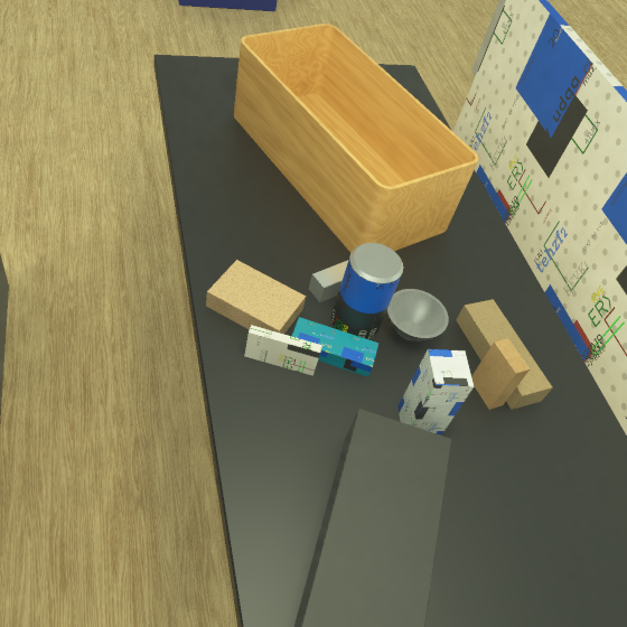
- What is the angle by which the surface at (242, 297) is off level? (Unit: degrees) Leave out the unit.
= 0
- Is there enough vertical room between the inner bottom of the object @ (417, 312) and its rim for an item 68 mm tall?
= No.
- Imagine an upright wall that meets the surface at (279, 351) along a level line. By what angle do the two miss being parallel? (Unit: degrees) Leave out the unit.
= 0
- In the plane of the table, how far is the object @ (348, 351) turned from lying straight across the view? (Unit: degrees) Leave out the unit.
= 15
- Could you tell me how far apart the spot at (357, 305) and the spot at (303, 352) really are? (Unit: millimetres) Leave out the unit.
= 89
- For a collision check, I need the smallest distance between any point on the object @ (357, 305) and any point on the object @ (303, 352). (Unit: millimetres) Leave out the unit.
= 64
